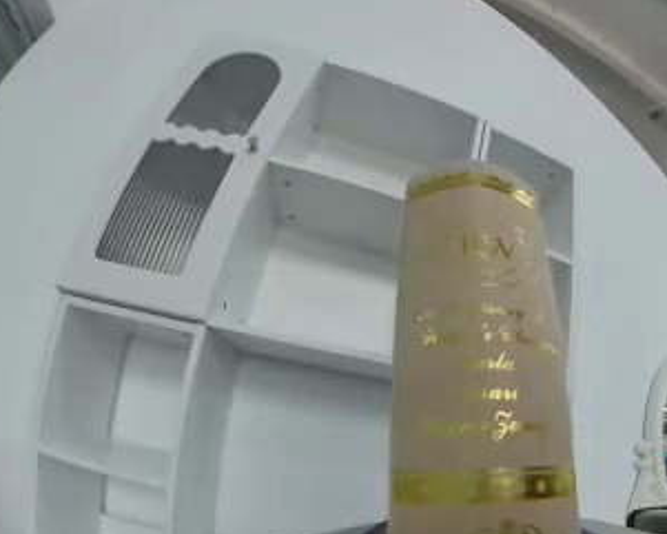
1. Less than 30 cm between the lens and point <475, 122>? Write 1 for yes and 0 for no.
0
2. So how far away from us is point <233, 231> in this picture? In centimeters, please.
60.1
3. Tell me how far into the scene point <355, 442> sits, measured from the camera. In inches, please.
27.2
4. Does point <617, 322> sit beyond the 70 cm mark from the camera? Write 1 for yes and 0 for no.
1
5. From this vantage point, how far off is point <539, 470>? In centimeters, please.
5.8
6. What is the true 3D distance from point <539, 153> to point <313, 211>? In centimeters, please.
57.6
